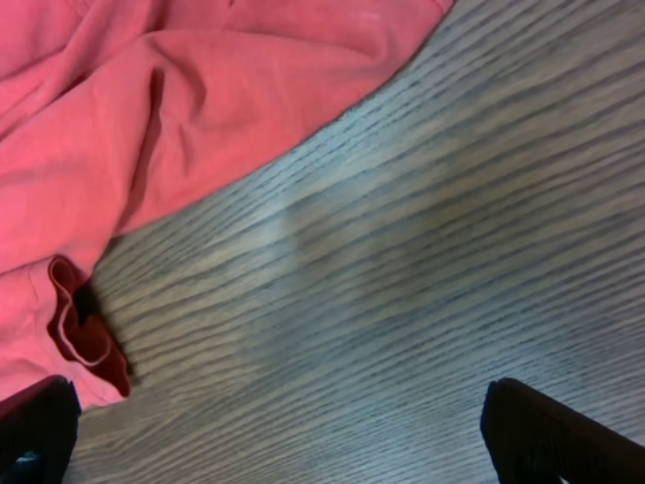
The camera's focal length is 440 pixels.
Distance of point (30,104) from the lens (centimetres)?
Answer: 20.2 cm
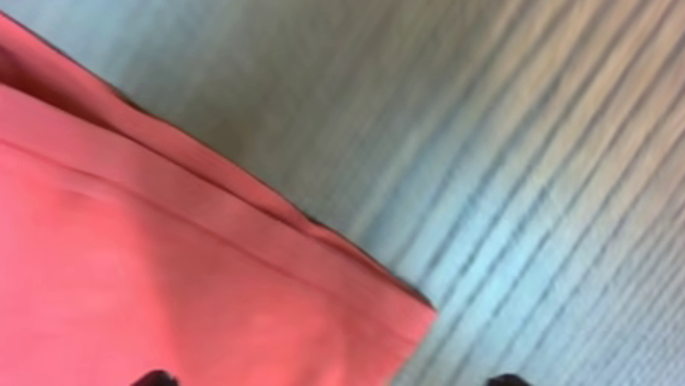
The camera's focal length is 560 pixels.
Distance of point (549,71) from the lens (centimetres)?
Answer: 16.9 cm
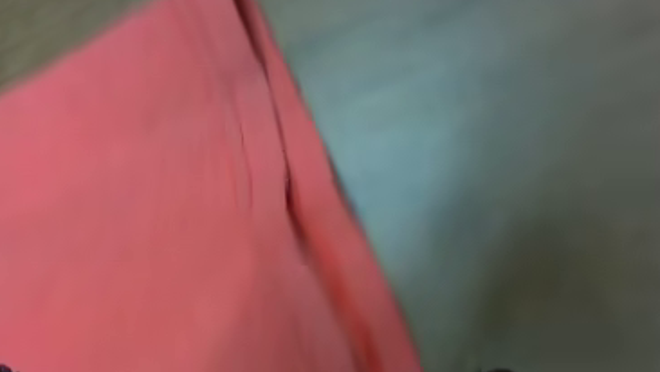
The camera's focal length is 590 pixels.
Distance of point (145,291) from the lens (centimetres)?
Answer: 18.9 cm
